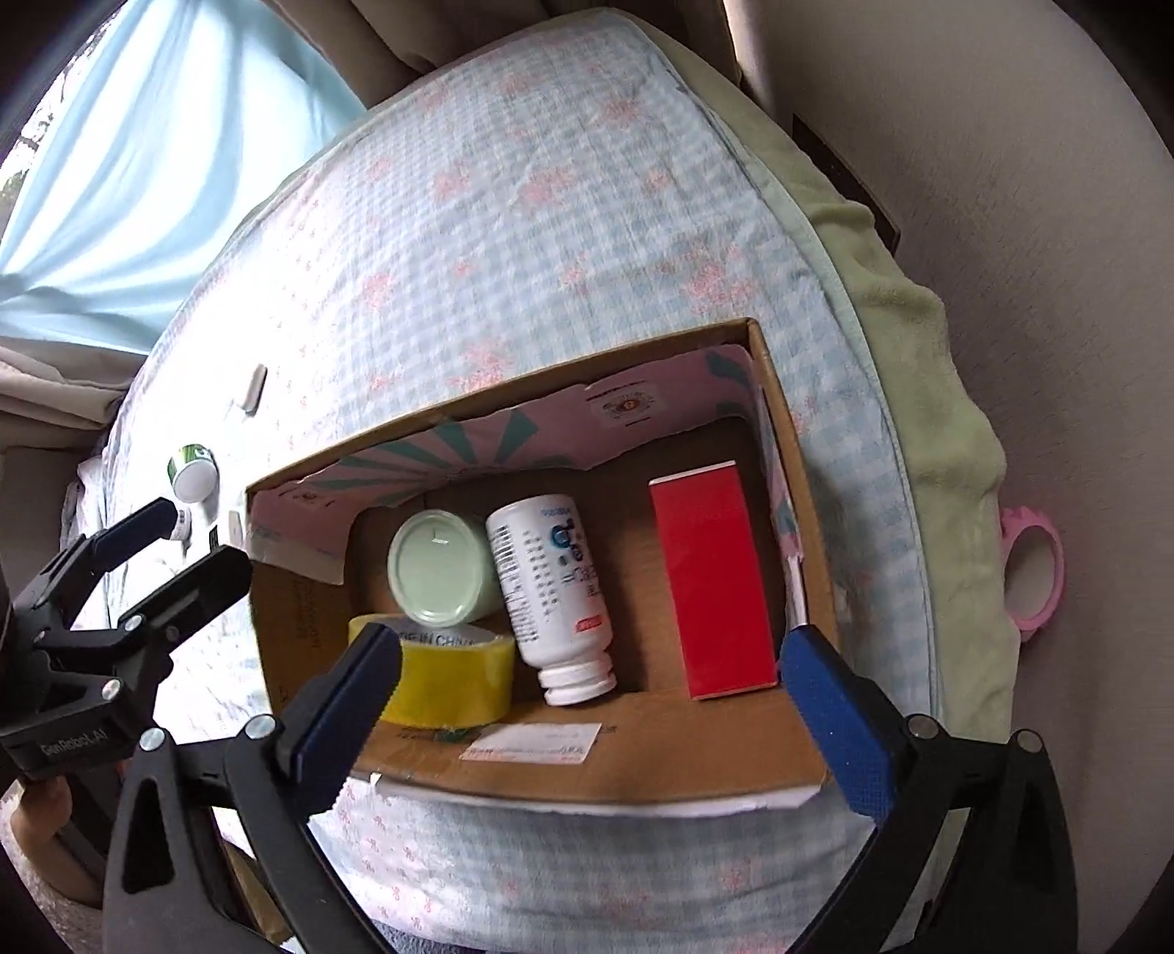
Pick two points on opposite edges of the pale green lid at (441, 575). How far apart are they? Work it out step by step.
True size ≈ 6.8 cm
Endpoints: (427, 510), (452, 626)
Size in pixels = √((452 − 427)² + (626 − 510)²) = 119 px
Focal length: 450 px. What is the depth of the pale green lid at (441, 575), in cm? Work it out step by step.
Depth = focal length × true size / size in pixels = 450 × 6.8 / 119 = 25.7 cm
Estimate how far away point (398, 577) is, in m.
0.26
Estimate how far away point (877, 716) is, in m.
0.07
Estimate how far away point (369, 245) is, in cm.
35.8
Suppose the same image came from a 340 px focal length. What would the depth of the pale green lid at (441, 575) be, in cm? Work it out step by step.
Depth = focal length × true size / size in pixels = 340 × 6.8 / 119 = 19.4 cm
